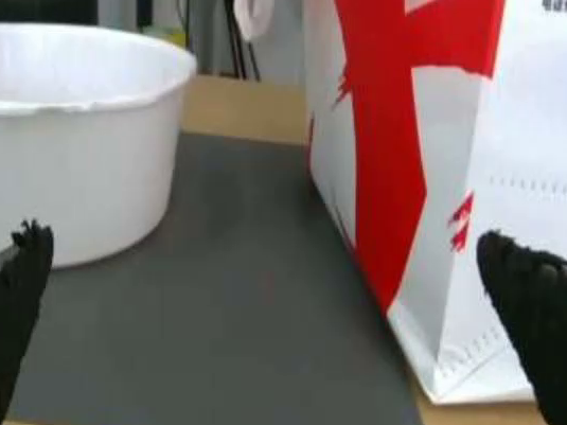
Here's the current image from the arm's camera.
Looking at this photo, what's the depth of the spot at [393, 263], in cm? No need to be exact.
30 centimetres
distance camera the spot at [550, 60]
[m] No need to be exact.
0.25 metres
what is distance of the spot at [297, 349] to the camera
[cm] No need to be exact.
31 centimetres
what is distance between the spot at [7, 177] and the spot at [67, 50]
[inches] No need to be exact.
8 inches
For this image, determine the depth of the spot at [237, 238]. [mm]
407 millimetres
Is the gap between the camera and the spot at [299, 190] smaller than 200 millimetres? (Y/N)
N
